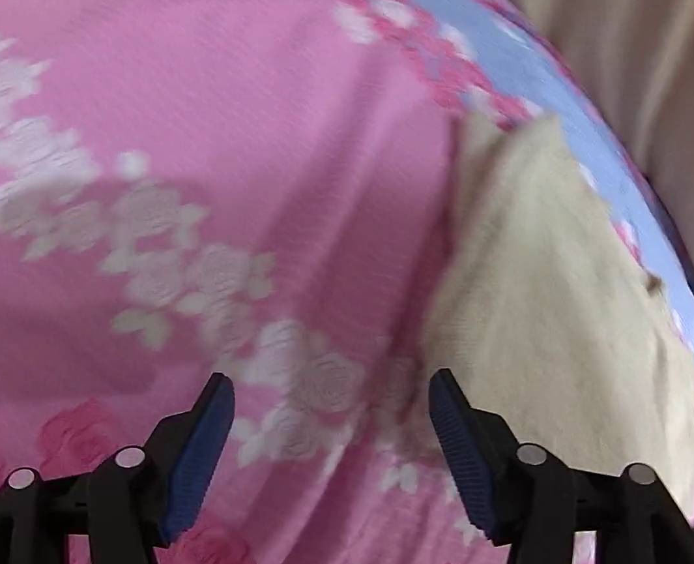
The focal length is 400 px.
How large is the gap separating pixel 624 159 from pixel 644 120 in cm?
7.6

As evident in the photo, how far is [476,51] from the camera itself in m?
0.317

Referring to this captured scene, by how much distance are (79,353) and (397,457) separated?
0.430ft

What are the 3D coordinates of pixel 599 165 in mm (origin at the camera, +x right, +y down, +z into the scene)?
(309, -140, 400)

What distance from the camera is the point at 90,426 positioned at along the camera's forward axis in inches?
4.34

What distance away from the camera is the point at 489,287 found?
0.209 m

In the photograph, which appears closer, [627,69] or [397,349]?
[397,349]

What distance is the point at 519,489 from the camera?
0.226ft

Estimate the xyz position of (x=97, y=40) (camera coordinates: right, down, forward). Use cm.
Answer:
(-12.5, -12.3, 14.4)

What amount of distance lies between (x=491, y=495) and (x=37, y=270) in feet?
0.514

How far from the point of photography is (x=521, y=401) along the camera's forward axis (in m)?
0.200

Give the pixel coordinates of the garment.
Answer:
(558, 305)

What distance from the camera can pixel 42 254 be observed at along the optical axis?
0.379 ft

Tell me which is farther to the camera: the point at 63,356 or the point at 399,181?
the point at 399,181

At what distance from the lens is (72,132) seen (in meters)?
0.131

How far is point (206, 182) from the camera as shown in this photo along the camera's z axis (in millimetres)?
157

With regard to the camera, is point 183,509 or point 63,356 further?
point 63,356

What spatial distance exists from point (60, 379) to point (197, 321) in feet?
0.188
